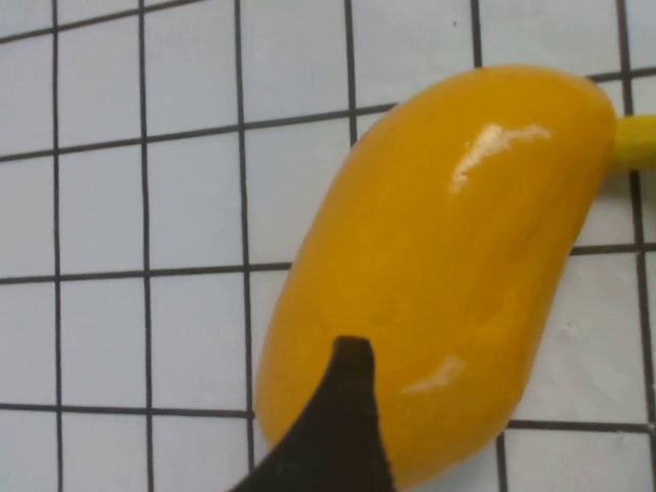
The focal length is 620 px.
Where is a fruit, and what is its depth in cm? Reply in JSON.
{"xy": [441, 267], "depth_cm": 13.8}
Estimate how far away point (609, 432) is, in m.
0.166
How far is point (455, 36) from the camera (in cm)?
18.5
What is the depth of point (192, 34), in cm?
21.7
